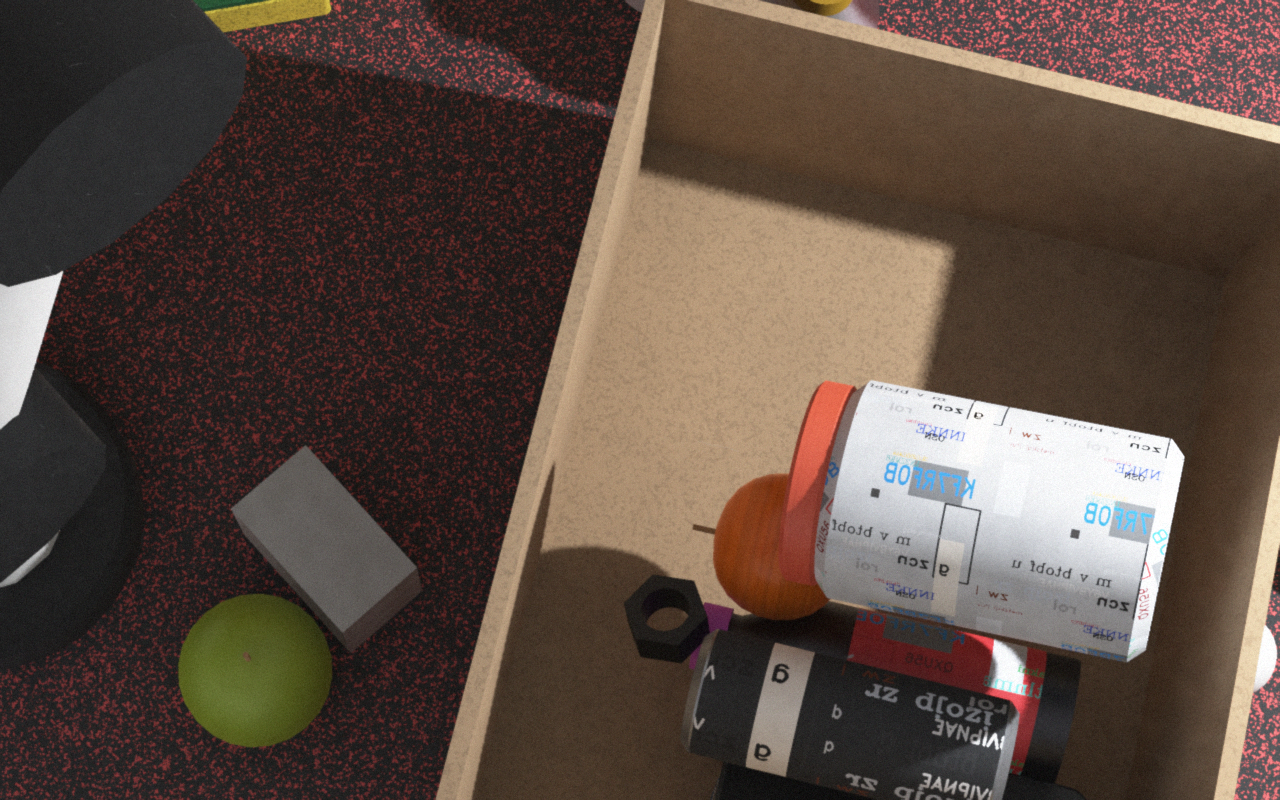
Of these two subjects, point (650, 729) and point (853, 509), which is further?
point (650, 729)

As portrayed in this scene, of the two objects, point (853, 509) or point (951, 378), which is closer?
point (853, 509)

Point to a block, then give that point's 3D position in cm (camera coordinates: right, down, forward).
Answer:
(328, 548), at (-13.7, 6.5, 112.1)

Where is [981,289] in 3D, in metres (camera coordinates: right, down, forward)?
(0.163, -0.053, 1.220)

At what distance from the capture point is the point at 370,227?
1.218 m

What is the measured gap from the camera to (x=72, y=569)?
3.719 ft

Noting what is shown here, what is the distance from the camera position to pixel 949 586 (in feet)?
3.248

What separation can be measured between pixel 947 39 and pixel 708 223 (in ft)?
0.505

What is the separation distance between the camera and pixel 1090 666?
3.853 feet

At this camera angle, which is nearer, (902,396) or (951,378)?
(902,396)

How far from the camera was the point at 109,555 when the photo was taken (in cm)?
113.6

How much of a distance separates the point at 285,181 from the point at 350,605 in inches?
8.88

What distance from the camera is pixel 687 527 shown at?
118.3 cm

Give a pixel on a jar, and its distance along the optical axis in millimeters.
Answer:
(980,516), 978 millimeters

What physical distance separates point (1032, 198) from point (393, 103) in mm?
309

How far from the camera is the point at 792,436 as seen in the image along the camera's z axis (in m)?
1.197

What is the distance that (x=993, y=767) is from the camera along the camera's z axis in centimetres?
103.5

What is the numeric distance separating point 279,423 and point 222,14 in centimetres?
19.9

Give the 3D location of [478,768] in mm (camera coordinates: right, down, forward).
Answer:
(-69, 158, 1095)
